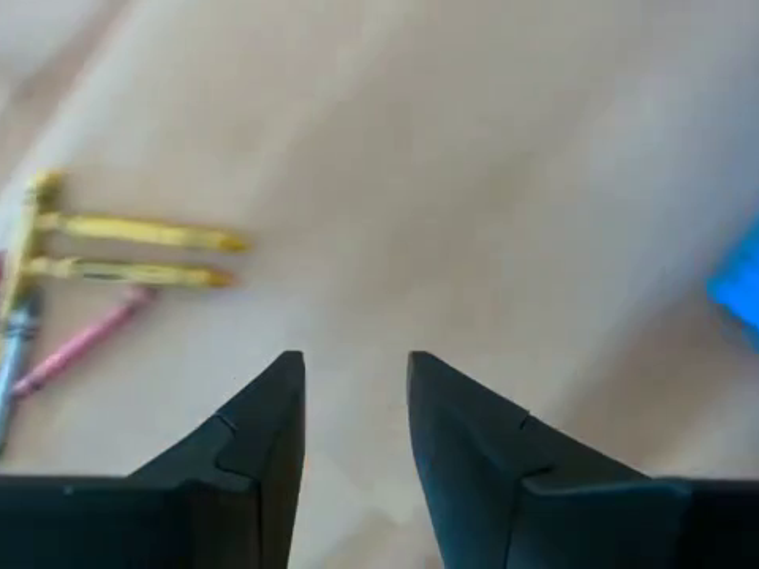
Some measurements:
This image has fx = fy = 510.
1. If the two objects switched spots, which would shift right in the camera's view, the yellow crayon seen at <138, 274> or the grey crayon seen at <21, 331>?
The grey crayon.
2. If a vertical line is drawn on the image halfway between the yellow crayon seen at <138, 274> and the grey crayon seen at <21, 331>, is the grey crayon seen at <21, 331> to its right or left?
Left.
3. Could the gripper sweep through the whole left half of the photo and hit the pink crayon seen at <106, 326>?
Yes.
